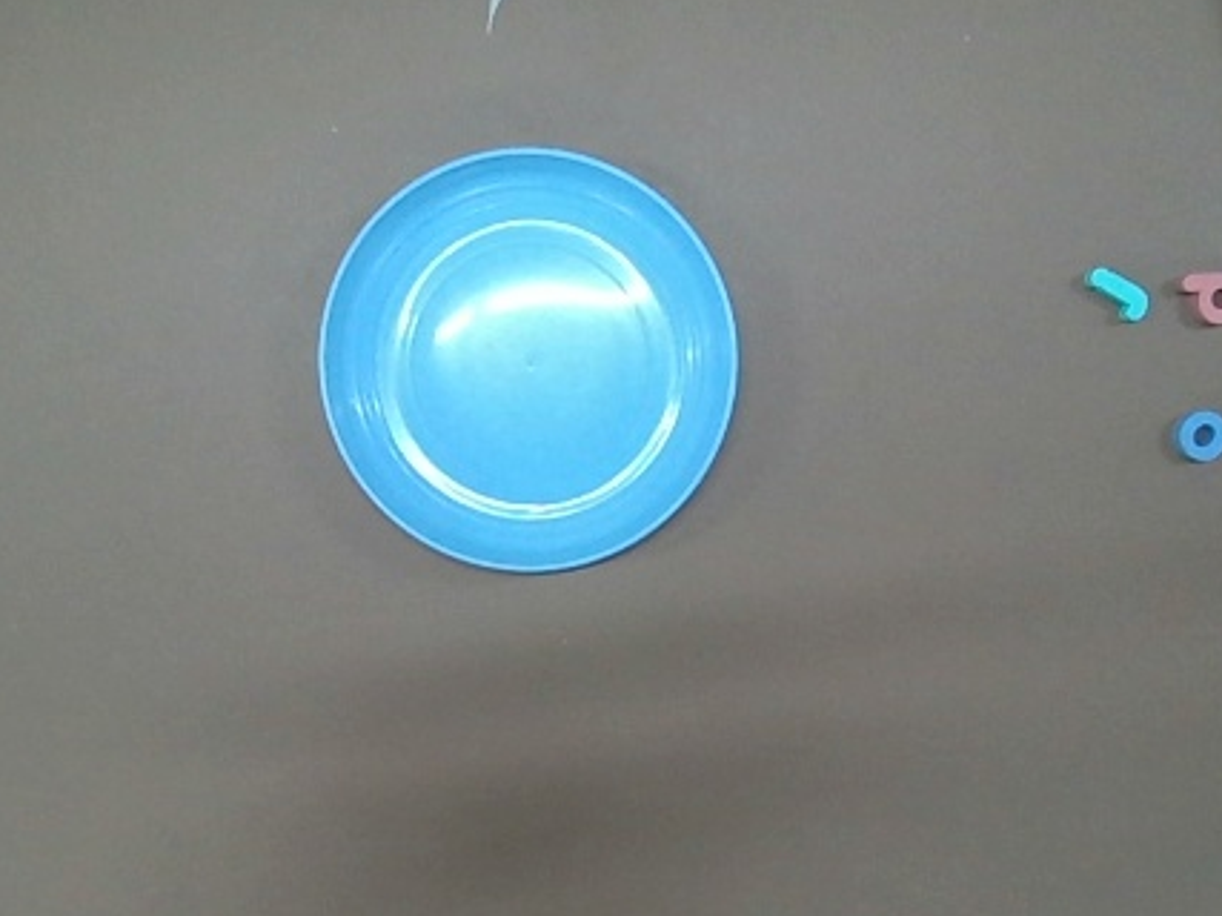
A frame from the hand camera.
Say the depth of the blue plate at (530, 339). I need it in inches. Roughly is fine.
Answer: Close to 21 inches.
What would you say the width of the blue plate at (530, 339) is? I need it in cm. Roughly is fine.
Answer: About 20 centimetres.
